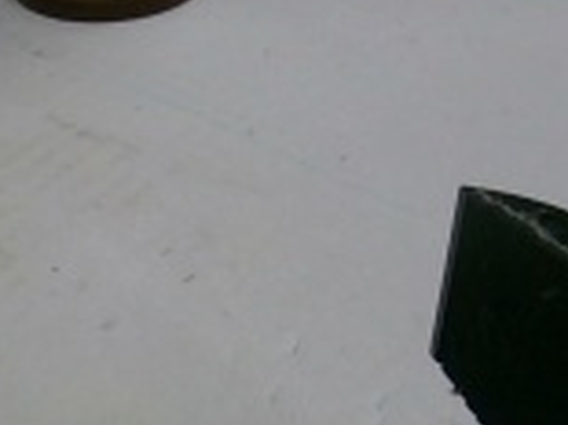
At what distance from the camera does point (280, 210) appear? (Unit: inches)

11.3 inches.

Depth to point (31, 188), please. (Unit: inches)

11.3 inches.

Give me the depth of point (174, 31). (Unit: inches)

15.4 inches.

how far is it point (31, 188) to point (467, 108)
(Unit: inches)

7.0 inches.

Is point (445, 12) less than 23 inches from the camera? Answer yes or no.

Yes.

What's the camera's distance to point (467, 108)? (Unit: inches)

13.7 inches.

